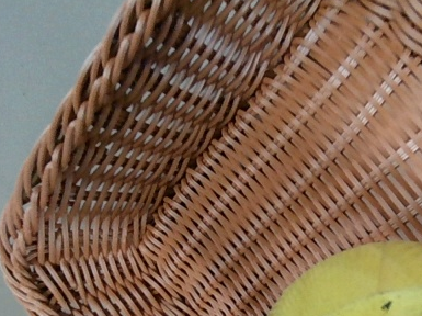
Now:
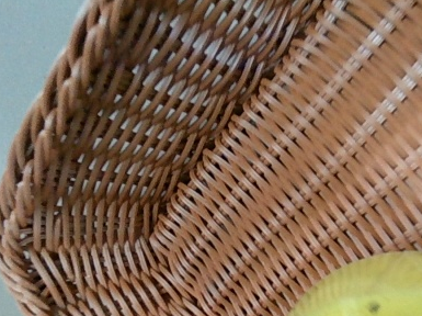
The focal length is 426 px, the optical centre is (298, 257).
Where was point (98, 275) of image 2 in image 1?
[96, 282]
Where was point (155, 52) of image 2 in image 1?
[148, 94]
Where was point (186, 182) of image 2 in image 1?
[171, 197]
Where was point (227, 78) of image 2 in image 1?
[209, 110]
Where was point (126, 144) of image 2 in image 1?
[120, 168]
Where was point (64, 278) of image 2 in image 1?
[67, 286]
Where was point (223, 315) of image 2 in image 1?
[209, 311]
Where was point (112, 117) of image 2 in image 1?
[108, 147]
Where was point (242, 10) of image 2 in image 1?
[222, 57]
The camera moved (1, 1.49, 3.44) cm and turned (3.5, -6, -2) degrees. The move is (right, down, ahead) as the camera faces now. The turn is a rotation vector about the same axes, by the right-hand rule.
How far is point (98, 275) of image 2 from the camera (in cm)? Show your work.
Same point in image 1: (96, 282)
Lens distortion: small
Without the rotation = (96, 282) rotated by (-3.5, 6, 2) degrees = (146, 301)
Parallax in x = 146 - 98 = 48 px
Pixels from centre = 146 - 298 = -152 px
Depth = (focal length * move right - pixels from centre * move ahead) / parallax = (426 * 1 - (-152) * 3.44) / 48 = (426 - (-522.88)) / 48 = 948.88 / 48 = 19.8 cm
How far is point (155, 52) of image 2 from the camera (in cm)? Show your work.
Same point in image 1: (148, 94)
Lens distortion: small
Without the rotation = (148, 94) rotated by (-3.5, 6, 2) degrees = (204, 123)
Parallax in y = 123 - 52 = 71 px
Pixels from centre = 123 - 257 = -134 px
Depth = (focal length * move down - pixels from centre * move ahead) / parallax = (426 * 1.49 - (-134) * 3.44) / 71 = (634.74 - (-460.96)) / 71 = 1095.7 / 71 = 15.4 cm
